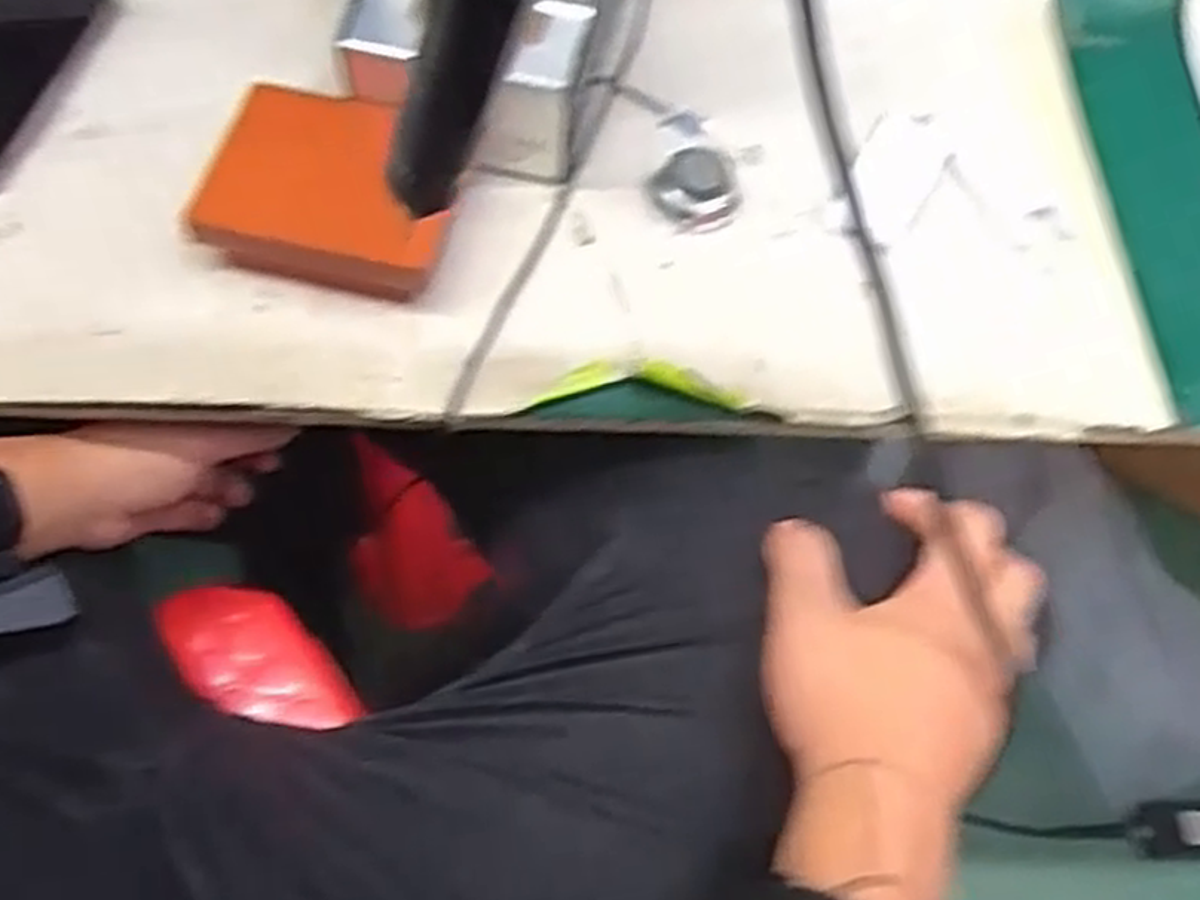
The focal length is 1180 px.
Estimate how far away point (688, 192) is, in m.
0.64
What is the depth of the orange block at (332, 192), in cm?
63.6
